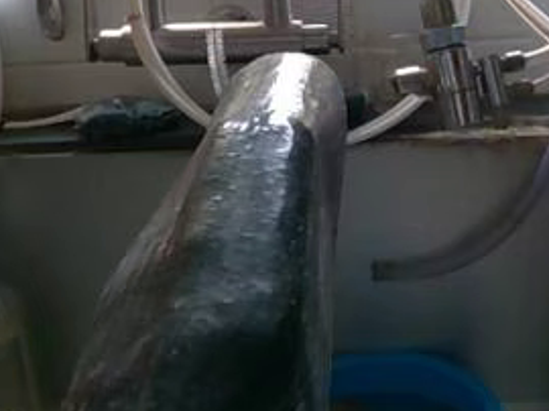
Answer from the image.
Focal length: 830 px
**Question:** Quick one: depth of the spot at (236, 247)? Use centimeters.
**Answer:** I'd estimate 6.1 centimeters.

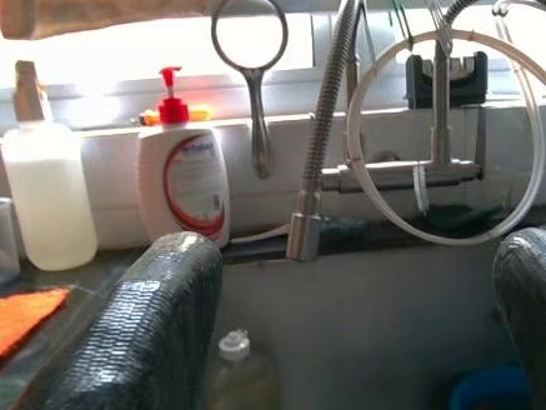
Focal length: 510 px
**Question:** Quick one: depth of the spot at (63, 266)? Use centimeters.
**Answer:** I'd estimate 52.1 centimeters.

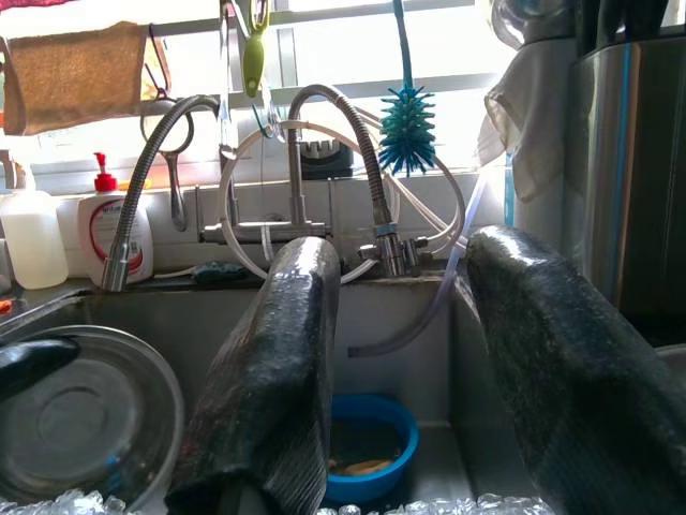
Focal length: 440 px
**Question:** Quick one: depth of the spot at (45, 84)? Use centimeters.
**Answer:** I'd estimate 62.0 centimeters.

